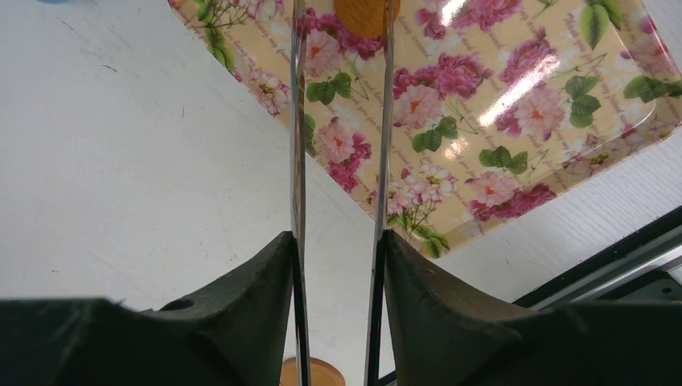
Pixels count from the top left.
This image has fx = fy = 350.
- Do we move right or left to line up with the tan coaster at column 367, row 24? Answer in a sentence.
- From the hand's current position, the tan coaster at column 367, row 24 is to the right.
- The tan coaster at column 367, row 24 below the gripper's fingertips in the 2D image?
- No.
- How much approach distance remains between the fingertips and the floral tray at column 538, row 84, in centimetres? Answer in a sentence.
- Only counting the approach direction, the floral tray at column 538, row 84 is forward of the fingertip plane by 12cm.
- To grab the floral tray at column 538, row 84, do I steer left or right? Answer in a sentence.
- Relative to my fingers, the floral tray at column 538, row 84 is on my right.
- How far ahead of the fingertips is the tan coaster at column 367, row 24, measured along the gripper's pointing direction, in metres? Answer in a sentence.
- For the fingertips to be even with the tan coaster at column 367, row 24, the arm must advance 0.15m.
